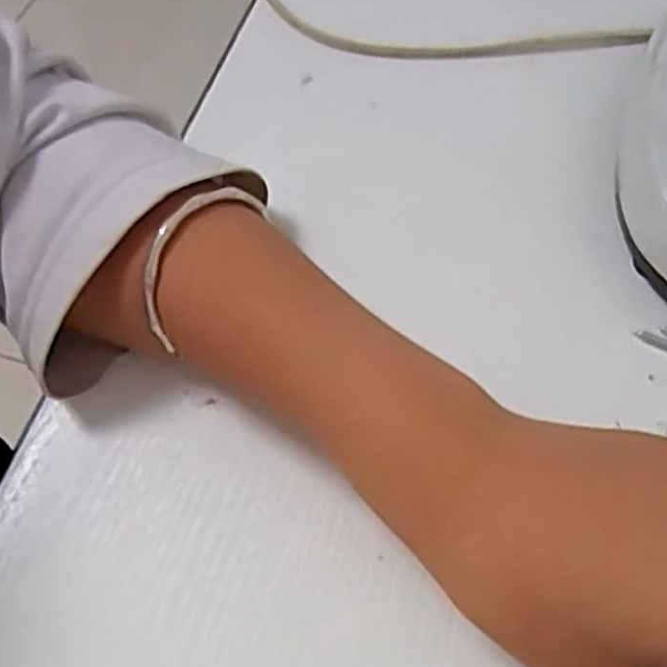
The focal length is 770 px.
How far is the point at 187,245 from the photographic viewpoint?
9.32 inches

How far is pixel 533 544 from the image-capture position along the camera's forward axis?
19.5cm

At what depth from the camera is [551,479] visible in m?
0.20

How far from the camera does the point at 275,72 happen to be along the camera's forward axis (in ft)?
1.08

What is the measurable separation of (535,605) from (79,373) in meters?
0.16

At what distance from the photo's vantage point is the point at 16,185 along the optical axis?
0.25 meters

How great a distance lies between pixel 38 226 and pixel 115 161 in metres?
0.03

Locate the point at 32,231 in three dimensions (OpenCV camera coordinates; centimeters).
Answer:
(-9.4, -3.3, 24.4)

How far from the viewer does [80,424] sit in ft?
0.87

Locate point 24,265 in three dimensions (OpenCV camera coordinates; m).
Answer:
(-0.095, -0.022, 0.243)

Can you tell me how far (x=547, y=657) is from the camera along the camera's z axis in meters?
0.20

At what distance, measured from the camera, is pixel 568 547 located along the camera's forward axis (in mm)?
193

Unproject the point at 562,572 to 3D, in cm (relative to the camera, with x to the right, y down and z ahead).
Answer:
(5.6, 5.6, 19.4)

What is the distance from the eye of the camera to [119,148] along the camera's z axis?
0.25 m

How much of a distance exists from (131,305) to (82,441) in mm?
53
